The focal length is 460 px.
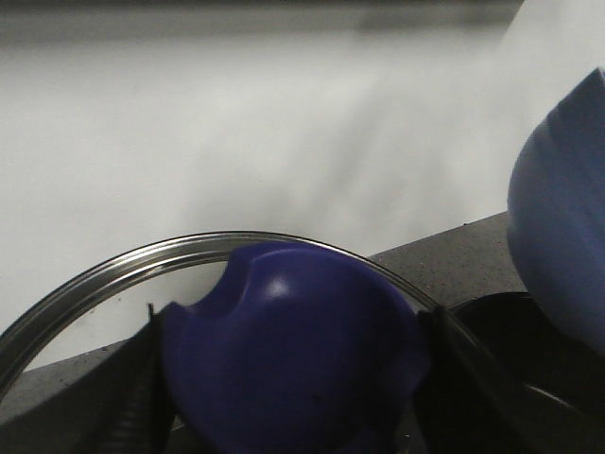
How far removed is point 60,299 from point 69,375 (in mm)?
269

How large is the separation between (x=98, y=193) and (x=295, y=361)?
0.261 m

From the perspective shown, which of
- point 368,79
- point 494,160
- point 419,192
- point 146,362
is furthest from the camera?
point 494,160

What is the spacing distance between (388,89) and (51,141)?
0.887 feet

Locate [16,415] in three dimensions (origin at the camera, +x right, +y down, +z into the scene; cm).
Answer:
(-20.8, 15.1, 34.1)

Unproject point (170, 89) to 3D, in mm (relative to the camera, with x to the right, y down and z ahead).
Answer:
(-88, -79, 311)

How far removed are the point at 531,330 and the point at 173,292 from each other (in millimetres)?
269

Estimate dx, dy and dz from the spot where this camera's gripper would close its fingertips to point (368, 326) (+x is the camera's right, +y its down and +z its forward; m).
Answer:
(0.016, -0.004, -0.003)

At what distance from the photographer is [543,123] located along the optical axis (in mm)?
199

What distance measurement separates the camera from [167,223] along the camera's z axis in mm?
367

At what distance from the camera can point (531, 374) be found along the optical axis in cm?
31.0

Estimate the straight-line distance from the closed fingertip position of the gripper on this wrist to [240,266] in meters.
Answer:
0.024

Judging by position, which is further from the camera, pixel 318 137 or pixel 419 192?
pixel 419 192

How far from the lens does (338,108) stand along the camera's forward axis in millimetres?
395

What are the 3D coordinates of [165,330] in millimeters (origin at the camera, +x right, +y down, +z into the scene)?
(-28, 25, 96)

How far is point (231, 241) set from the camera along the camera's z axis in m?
0.196

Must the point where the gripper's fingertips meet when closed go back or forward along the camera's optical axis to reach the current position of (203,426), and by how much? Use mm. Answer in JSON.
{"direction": "back", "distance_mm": 30}

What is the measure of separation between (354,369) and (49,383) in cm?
35.7

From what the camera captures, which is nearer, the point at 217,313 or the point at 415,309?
the point at 217,313

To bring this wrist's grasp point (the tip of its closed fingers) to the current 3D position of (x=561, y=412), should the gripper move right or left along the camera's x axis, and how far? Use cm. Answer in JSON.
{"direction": "right", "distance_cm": 4.2}

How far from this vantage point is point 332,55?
36.5 cm

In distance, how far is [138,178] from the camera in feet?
1.091

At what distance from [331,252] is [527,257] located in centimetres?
10.9

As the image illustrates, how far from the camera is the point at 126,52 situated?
0.285 meters

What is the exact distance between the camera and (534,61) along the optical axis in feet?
1.636

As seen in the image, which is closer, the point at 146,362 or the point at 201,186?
the point at 146,362

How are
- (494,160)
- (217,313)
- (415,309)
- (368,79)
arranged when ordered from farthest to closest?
(494,160) > (368,79) > (415,309) > (217,313)
